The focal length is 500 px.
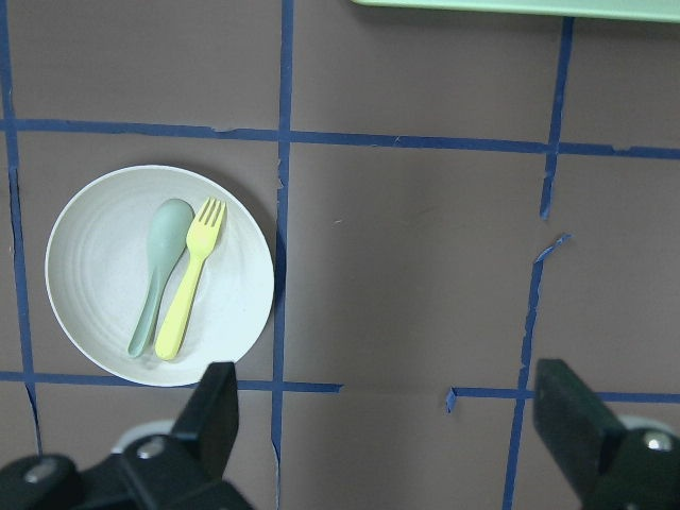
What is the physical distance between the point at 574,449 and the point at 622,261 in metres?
0.405

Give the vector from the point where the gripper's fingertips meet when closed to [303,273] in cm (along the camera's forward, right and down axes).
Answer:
(30.5, -5.4, -2.0)

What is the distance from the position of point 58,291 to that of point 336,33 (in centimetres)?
33.6

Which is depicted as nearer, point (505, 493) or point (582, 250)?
point (582, 250)

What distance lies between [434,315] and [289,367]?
0.148 metres

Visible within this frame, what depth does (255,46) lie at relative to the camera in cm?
42.3

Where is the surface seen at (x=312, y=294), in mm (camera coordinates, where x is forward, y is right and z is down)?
(468, -34, 39)

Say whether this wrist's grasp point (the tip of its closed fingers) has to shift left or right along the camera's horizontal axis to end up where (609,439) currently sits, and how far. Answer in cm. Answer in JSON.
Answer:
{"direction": "right", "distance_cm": 4.5}

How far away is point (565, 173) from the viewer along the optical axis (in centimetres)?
44.9

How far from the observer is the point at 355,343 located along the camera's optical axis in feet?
1.568

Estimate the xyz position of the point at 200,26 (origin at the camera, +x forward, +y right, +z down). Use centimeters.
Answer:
(41.9, -12.5, -19.2)

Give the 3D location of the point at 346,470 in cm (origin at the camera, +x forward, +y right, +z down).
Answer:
(50.4, -0.2, 22.0)

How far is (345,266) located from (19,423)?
36.0cm

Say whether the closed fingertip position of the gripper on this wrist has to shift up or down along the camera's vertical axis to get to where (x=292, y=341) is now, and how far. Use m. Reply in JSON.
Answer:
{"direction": "down", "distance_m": 0.046}

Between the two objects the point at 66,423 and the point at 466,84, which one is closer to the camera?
the point at 466,84

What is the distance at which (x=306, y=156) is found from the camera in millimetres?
443

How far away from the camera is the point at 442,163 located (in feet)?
1.461

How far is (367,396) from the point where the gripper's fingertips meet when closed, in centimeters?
34.5

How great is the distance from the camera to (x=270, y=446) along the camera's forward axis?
49.7 cm

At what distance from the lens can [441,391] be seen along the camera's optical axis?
19.24 inches

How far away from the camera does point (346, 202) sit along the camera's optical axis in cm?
45.1

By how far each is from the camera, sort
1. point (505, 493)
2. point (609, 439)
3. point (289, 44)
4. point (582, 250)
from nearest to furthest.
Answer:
point (609, 439) < point (289, 44) < point (582, 250) < point (505, 493)

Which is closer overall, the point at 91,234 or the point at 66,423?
the point at 91,234

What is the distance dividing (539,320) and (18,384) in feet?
1.667

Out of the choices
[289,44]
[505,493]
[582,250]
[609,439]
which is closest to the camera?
[609,439]

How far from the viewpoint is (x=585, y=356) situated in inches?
19.08

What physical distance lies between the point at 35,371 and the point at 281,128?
335 millimetres
